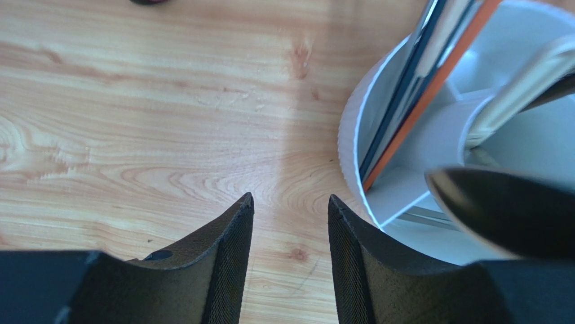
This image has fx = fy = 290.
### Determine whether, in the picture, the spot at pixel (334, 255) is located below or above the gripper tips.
below

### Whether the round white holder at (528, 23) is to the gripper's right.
yep

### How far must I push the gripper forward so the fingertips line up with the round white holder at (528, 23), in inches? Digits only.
3.1

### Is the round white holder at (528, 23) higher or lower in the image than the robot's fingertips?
higher

